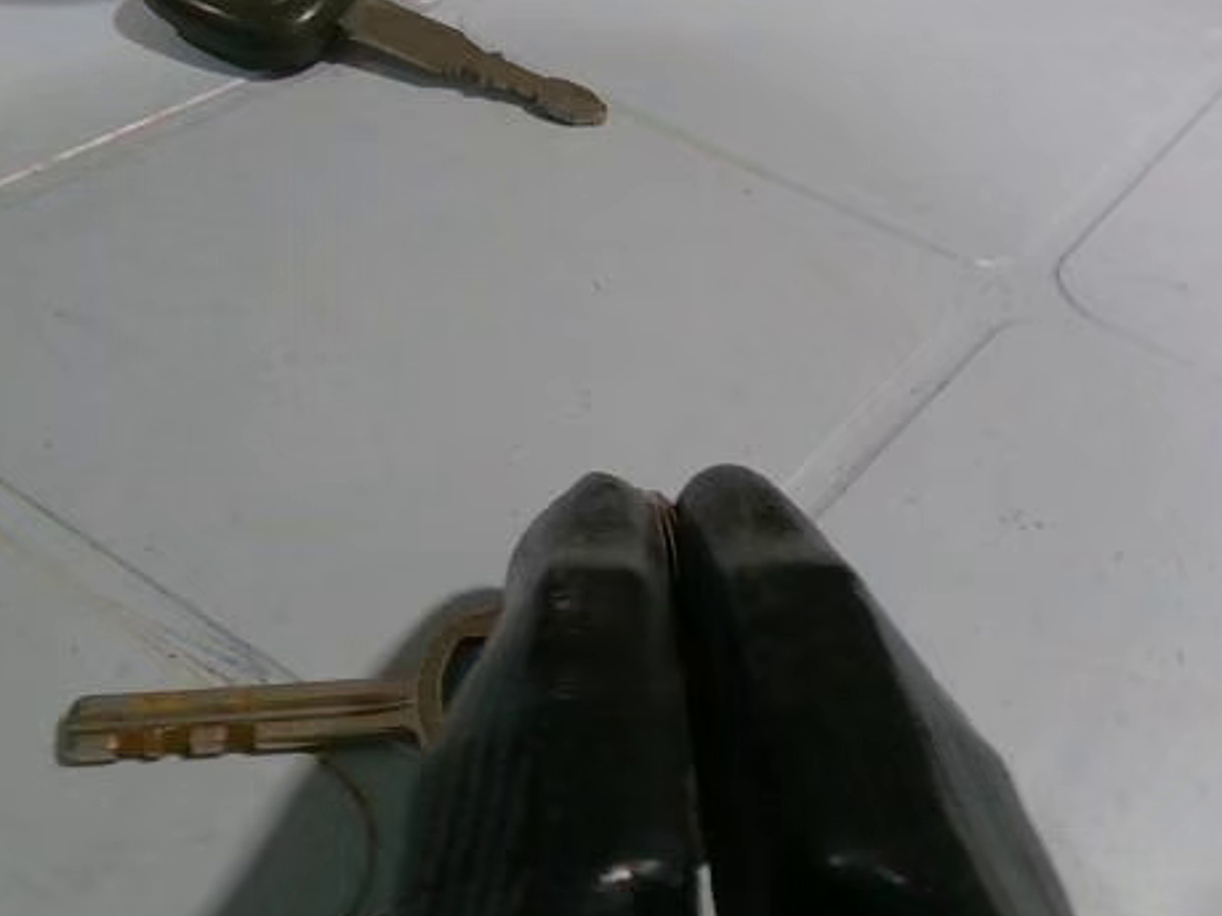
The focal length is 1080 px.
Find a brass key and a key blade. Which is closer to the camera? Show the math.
Brass key: at (262, 717), depth ≈ 10.3 cm
Key blade: at (382, 25), depth ≈ 17.9 cm
Comparison: 10.3 < 17.9
Closer: brass key
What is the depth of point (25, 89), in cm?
16.6
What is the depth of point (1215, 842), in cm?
10.5
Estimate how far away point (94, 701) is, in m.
0.10
